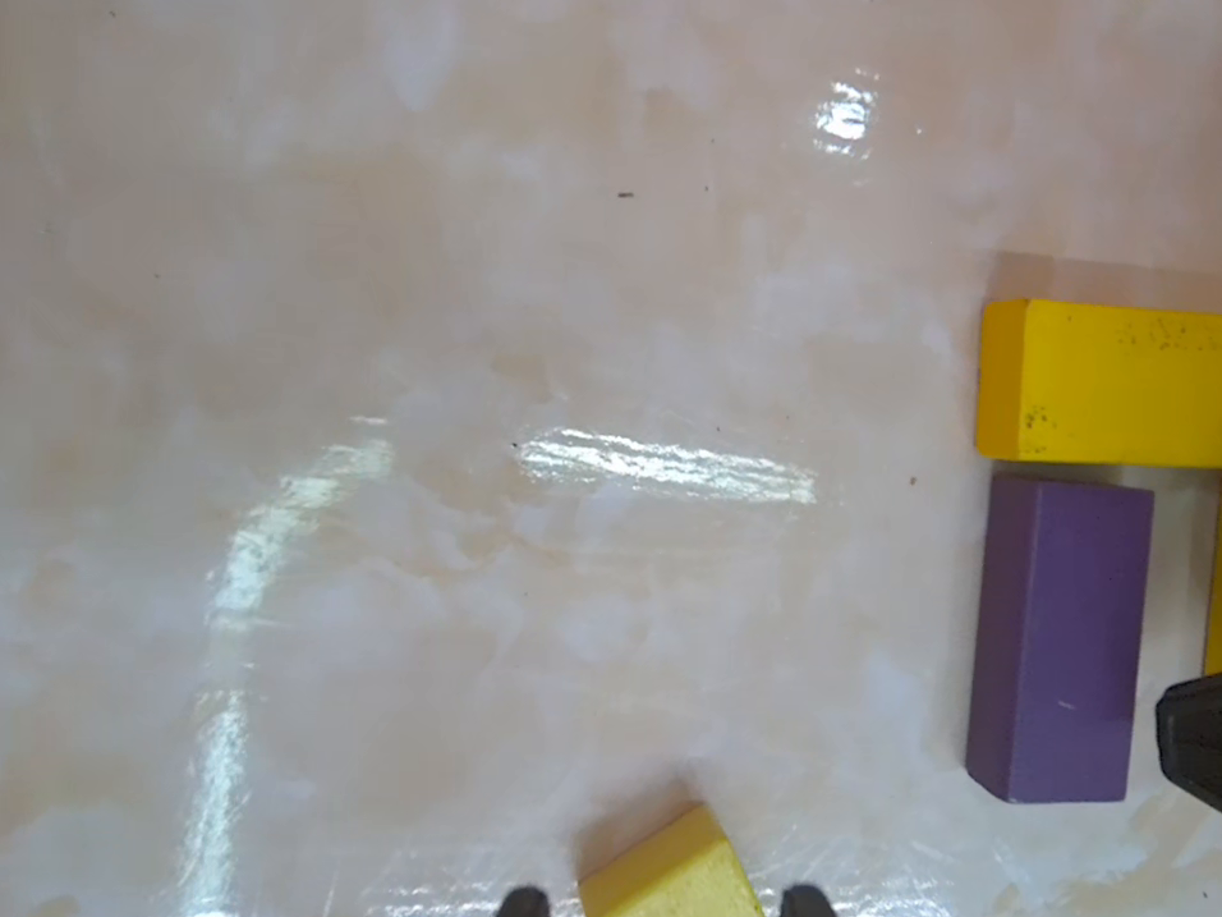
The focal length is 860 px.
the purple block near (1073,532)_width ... 3.2 centimetres
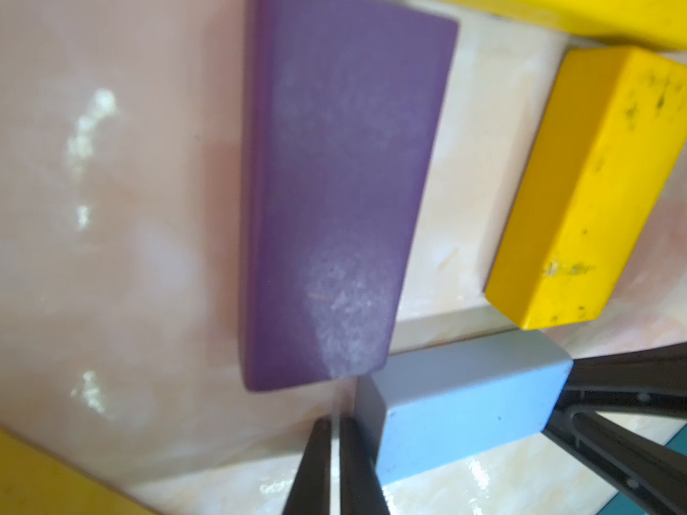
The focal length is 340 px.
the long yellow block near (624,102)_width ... 3.2 centimetres
